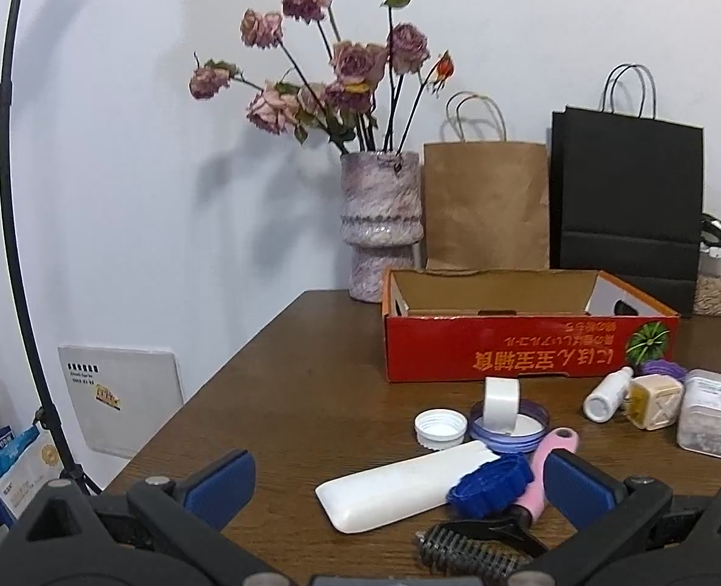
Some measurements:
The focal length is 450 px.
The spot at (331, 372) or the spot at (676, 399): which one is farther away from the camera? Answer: The spot at (331, 372).
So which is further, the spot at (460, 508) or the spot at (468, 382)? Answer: The spot at (468, 382).
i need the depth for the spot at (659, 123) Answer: 57.7 centimeters.
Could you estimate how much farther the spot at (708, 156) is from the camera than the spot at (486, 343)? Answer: 22.1 centimeters.
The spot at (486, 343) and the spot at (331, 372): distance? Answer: 16.9 centimeters.
